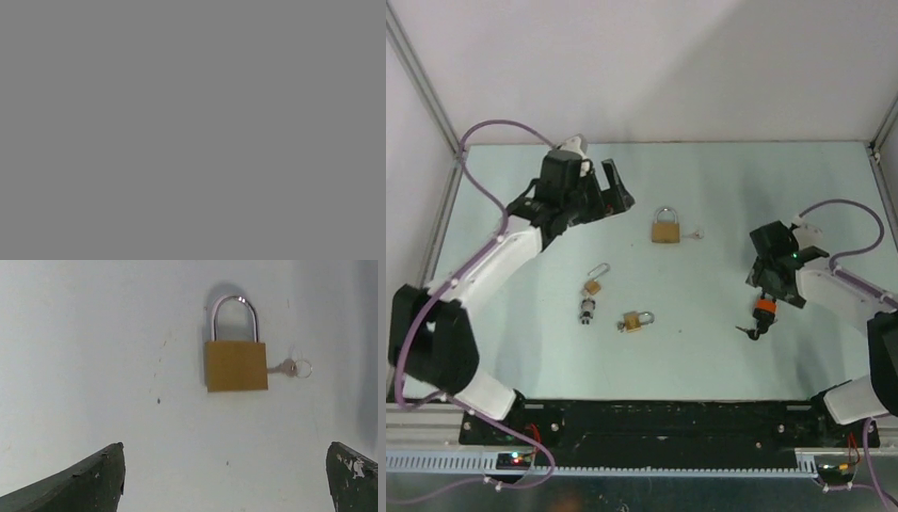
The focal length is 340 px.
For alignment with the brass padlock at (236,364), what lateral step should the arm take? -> Right 1.0 cm.
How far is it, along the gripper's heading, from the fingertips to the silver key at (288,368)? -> 20.3 cm.
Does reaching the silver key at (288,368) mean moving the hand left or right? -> Right.
